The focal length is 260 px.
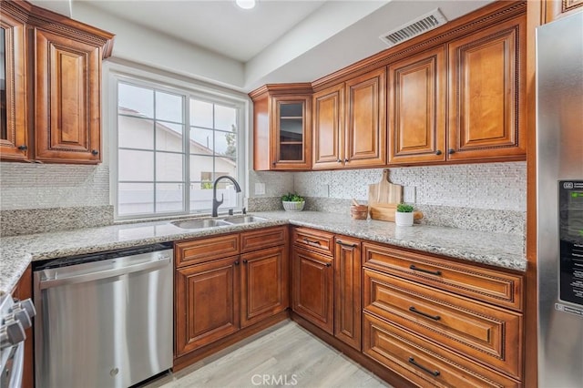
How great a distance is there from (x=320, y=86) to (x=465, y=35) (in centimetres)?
127

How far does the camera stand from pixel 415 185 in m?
2.25

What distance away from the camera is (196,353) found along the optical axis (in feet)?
6.27

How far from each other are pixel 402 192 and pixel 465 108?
0.86 m

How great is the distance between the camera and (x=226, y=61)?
2.69 meters

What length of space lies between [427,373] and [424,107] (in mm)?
1688

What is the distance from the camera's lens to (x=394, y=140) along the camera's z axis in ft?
6.64

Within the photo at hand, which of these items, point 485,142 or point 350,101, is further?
point 350,101

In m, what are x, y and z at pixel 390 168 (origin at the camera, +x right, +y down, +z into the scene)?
(0.91, -0.23, 2.42)

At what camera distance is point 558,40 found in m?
0.99

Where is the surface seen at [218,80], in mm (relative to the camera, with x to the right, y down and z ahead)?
(-739, -1143, 2645)

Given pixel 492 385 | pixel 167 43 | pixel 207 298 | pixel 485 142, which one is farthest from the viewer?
pixel 167 43

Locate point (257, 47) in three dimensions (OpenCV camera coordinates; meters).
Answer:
(-0.33, -1.40, 2.50)

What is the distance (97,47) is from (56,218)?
4.04 feet

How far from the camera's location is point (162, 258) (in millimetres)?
1694

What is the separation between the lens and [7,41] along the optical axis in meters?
1.44

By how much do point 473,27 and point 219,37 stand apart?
6.36ft

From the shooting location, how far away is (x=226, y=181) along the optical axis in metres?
2.95

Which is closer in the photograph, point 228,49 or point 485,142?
point 485,142

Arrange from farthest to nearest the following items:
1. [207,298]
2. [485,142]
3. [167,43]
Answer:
[167,43] > [207,298] > [485,142]

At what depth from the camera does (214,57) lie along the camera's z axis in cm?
261

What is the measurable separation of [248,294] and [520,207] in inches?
81.2

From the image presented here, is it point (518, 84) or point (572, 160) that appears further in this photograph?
point (518, 84)
